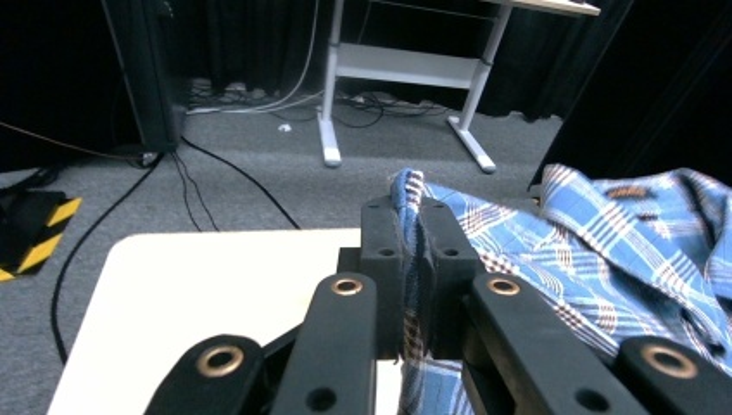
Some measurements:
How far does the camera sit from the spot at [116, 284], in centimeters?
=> 33.9cm.
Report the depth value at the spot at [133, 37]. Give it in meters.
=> Roughly 1.030m from the viewpoint.
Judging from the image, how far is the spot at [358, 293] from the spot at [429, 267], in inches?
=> Roughly 0.8in in a straight line.
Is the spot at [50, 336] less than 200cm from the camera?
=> Yes.
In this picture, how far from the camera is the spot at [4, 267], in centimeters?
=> About 95.6cm.
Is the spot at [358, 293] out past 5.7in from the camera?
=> No.
